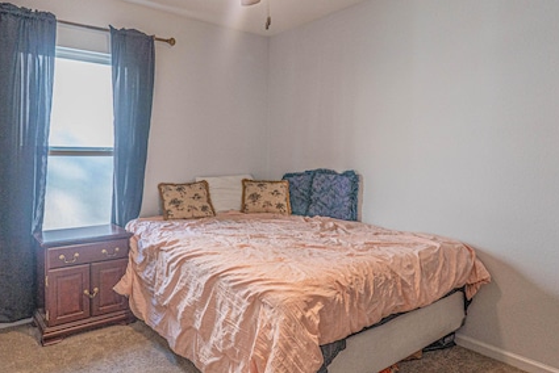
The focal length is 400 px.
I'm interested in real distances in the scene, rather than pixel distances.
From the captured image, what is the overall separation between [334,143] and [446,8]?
51.4 inches

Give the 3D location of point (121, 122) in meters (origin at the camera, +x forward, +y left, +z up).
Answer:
(3.06, 1.25, 0.51)

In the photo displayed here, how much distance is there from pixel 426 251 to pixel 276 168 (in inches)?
79.3

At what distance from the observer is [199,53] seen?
361 cm

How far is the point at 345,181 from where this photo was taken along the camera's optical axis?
3.36m

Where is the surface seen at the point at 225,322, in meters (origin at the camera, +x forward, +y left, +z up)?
(1.88, 0.26, -0.64)

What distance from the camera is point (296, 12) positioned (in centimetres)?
345

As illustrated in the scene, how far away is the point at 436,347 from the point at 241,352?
1.52 metres

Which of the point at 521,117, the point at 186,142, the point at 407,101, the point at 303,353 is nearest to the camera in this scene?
the point at 303,353

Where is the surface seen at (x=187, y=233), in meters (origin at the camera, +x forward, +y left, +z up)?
(2.70, 0.64, -0.32)

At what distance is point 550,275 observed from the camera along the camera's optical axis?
7.82 feet

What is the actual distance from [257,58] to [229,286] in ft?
9.24

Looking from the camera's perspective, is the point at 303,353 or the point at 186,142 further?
the point at 186,142

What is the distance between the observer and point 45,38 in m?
2.64

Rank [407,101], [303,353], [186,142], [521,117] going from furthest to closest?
[186,142] → [407,101] → [521,117] → [303,353]

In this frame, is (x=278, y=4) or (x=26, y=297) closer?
(x=26, y=297)

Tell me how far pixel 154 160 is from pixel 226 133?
0.80 meters

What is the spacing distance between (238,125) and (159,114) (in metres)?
0.85

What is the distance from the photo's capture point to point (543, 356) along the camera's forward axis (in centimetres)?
243

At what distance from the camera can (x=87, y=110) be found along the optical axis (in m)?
3.06

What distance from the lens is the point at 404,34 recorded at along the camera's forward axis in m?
2.99

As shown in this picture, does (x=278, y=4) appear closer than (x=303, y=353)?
No

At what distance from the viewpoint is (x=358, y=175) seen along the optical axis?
3343 millimetres
